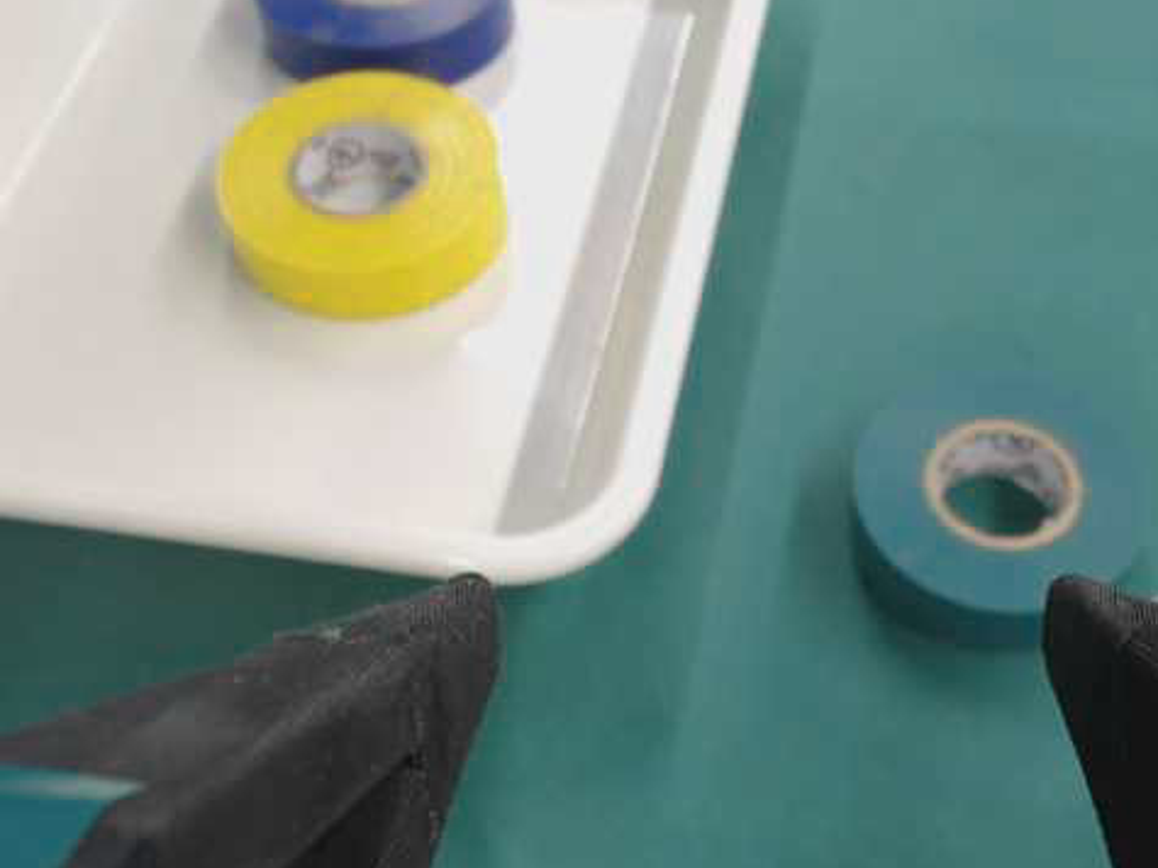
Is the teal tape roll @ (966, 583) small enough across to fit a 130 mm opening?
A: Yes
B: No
A
